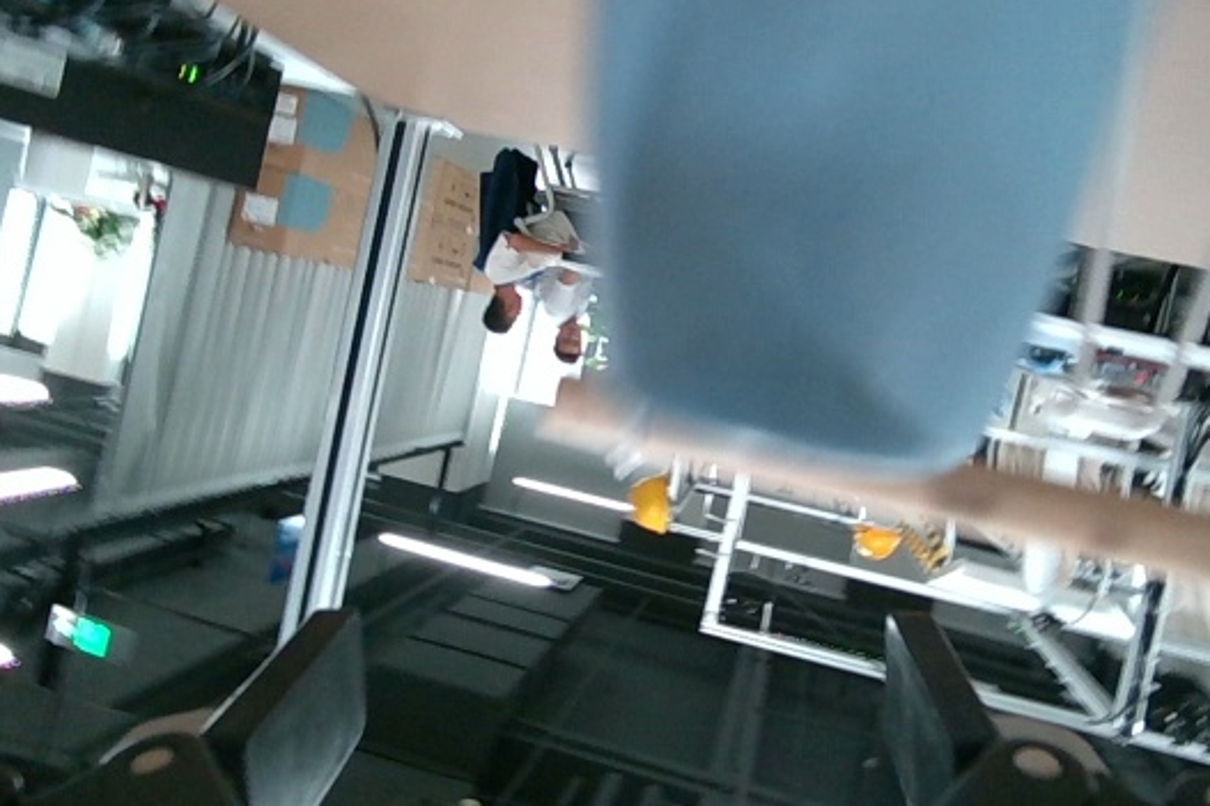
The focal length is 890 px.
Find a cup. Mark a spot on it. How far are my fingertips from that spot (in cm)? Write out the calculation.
Where the fingertips would meet: pixel (624, 665), depth ≈ 16.4 cm
Cup: pixel (859, 113), depth ≈ 13.1 cm
Ahead = object depth - fingertip depth = 13.1 - 16.4 = -3.3 cm
Right of the fingertips ≈ 3.7 cm
Down from the fingertips ≈ -9.4 cm
Straight-line distance = √(ahead² + right² + down²) = √((-3.3)² + 3.7² + (-9.4)²) = 10.6 cm
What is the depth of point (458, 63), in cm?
63.4
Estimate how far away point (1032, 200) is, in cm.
13.2
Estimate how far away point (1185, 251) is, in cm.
72.6
